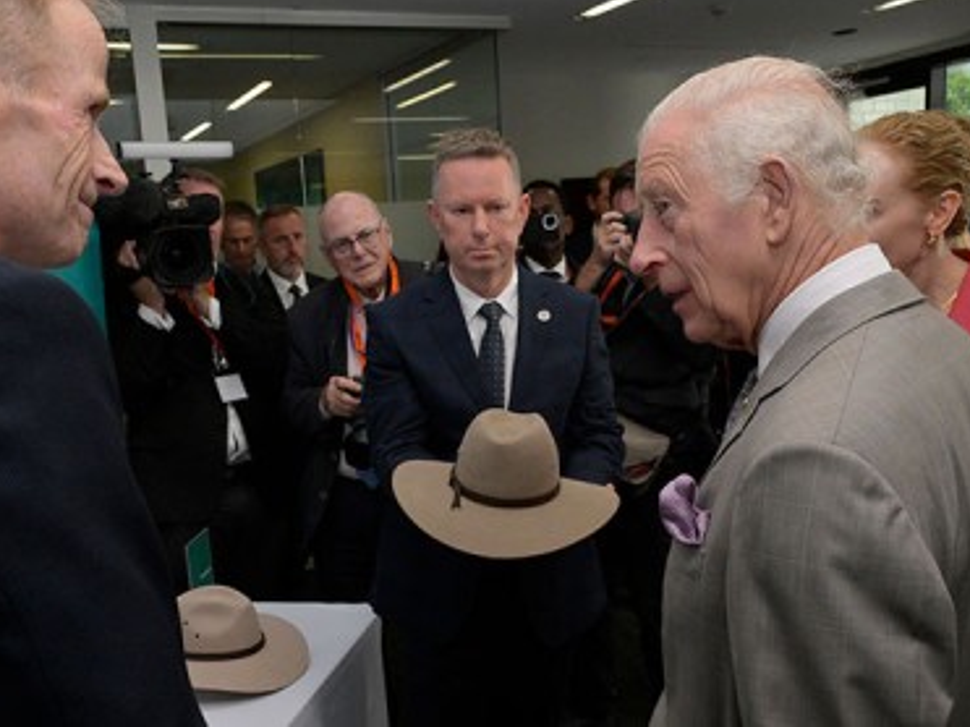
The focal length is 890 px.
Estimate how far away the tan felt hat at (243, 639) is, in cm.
148.7
